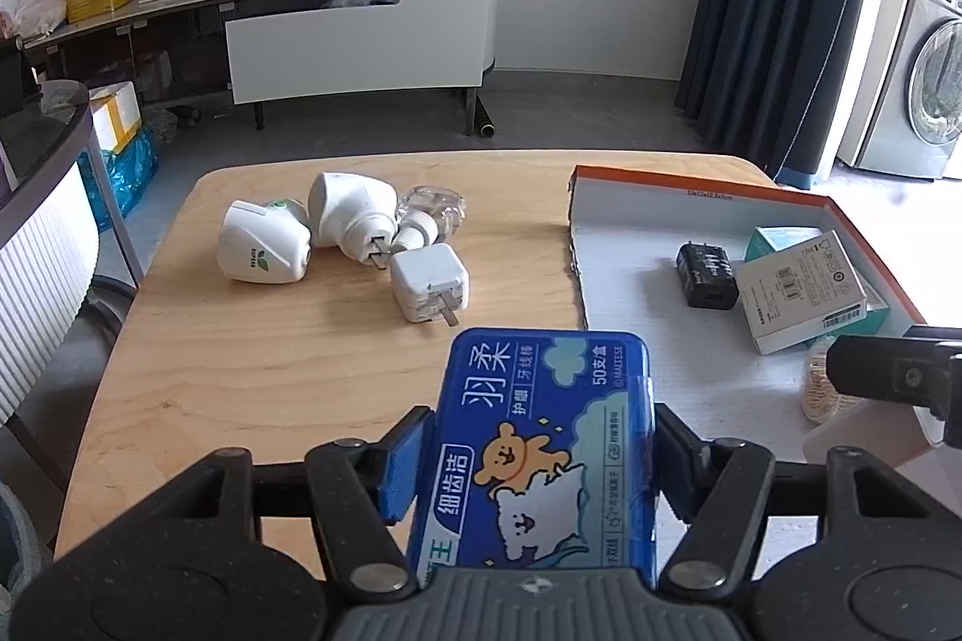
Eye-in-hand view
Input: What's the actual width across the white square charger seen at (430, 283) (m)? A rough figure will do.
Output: 0.04
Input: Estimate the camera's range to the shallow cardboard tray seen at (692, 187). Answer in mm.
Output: 398
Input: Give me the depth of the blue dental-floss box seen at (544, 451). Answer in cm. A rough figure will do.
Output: 13
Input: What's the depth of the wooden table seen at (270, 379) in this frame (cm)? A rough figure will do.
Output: 27
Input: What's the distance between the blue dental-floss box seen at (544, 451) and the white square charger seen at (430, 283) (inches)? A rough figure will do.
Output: 8
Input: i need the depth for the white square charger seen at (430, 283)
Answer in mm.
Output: 303
